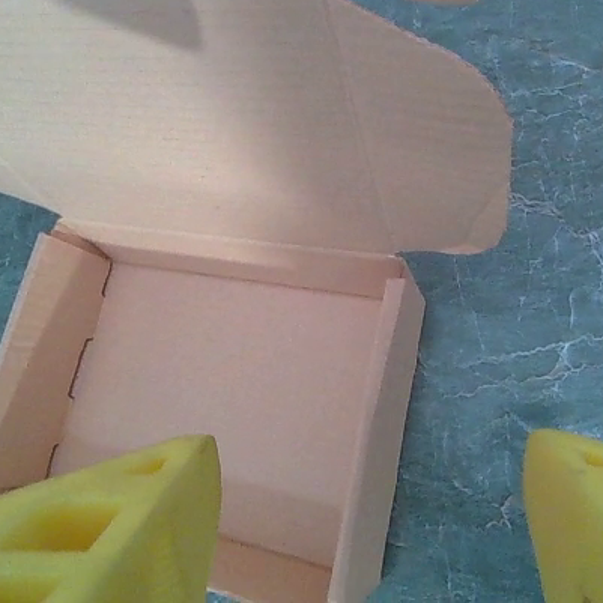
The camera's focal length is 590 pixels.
Say whether the paper box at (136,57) is less than 15 centimeters from the pincer tips.
[a] Yes [b] No
Answer:
a
